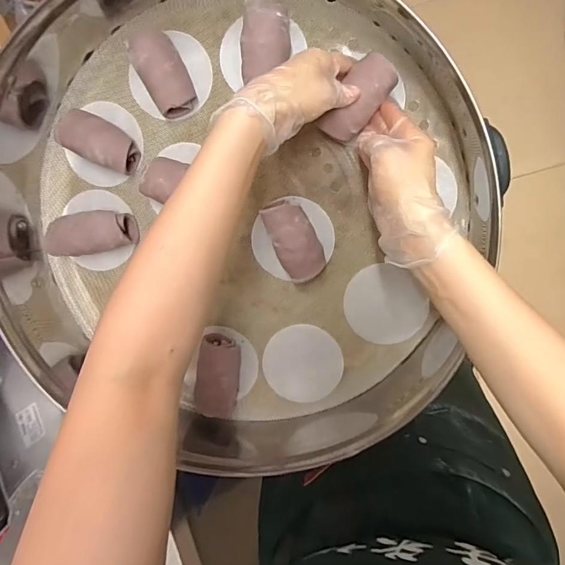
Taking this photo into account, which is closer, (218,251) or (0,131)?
(218,251)

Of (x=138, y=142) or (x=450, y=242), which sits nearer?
(x=450, y=242)

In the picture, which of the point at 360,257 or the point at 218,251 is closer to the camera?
the point at 218,251

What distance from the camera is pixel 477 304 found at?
0.299 metres

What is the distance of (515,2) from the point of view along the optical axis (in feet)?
3.579

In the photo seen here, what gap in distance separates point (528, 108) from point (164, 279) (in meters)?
1.357

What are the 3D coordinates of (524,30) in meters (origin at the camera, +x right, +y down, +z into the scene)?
(0.740, -0.769, 1.108)

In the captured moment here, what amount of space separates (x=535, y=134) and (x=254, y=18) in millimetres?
1177

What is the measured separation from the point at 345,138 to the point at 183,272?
222mm

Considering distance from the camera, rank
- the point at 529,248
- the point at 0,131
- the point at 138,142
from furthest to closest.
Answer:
the point at 529,248 → the point at 0,131 → the point at 138,142

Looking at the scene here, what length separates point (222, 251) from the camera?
32.0 cm

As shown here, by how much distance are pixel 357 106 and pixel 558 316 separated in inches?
47.04

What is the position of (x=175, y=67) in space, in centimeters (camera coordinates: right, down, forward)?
(-11.6, -23.6, 43.0)

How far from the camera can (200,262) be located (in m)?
0.303

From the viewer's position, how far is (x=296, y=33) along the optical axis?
0.417m

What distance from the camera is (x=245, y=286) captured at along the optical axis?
50.4 centimetres

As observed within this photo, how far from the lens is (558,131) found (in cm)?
115.0

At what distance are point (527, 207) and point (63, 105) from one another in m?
1.325

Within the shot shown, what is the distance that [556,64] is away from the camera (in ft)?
3.591

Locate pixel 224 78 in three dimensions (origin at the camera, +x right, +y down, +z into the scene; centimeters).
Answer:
(-6.5, -23.0, 44.0)

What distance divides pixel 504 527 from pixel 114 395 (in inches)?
15.21

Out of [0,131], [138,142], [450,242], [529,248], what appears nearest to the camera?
[450,242]

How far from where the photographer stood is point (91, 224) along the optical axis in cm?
48.0
